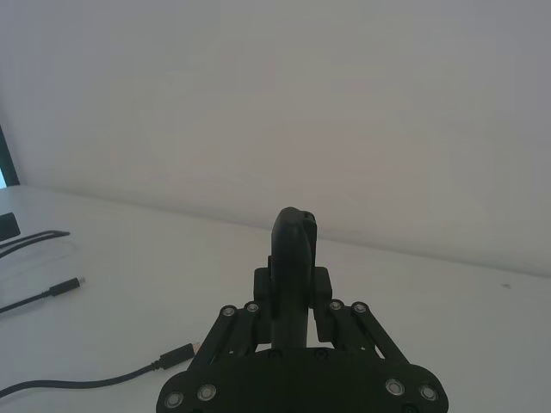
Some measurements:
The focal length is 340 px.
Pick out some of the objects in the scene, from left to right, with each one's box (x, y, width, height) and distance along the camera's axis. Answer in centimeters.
black usb cable: [0, 343, 199, 55]; 28.9 cm
black usb cable: [0, 278, 85, 36]; 37.9 cm

